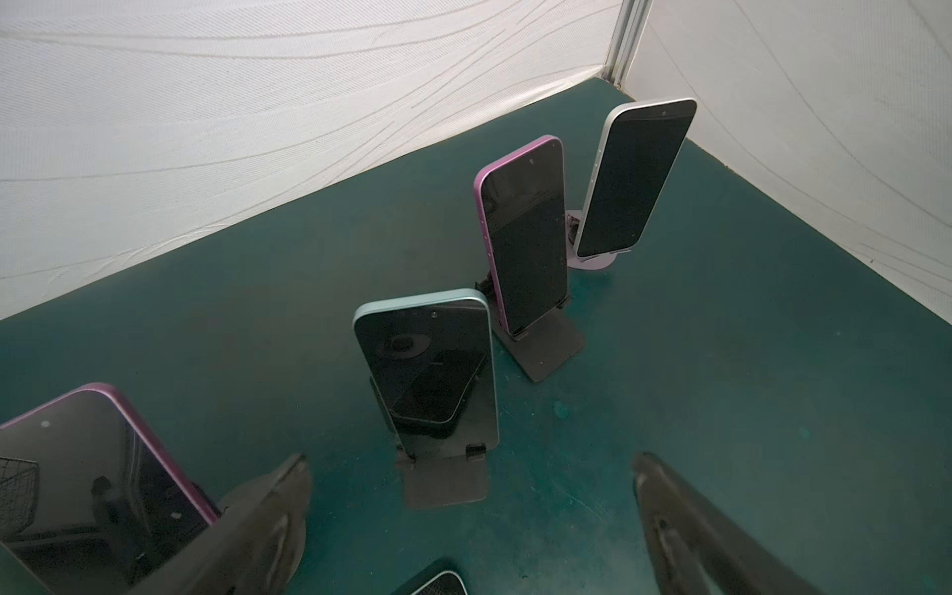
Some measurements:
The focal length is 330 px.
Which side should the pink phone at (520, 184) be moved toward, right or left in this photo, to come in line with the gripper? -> Left.
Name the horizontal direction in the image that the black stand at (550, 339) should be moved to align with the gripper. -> Left.
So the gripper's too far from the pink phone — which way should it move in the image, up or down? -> Up.
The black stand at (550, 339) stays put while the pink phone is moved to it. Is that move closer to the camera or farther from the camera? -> Farther.
